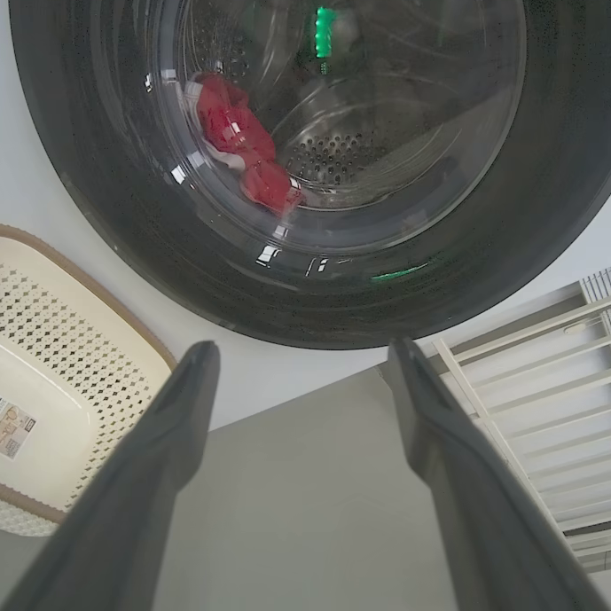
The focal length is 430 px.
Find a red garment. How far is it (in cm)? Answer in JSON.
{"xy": [237, 135], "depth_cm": 46.7}
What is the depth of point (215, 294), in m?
0.446
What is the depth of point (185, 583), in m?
0.591
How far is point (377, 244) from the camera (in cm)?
45.4
